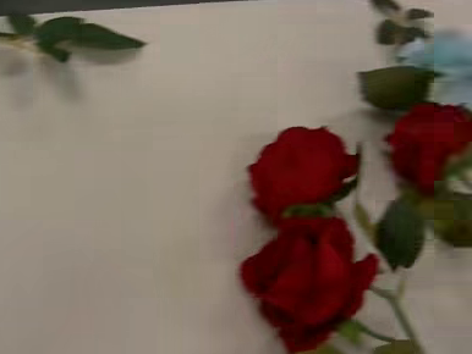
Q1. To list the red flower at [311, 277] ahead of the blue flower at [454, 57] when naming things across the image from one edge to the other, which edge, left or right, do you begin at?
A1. left

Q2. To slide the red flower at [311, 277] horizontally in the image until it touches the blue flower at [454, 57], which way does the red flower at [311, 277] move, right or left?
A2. right

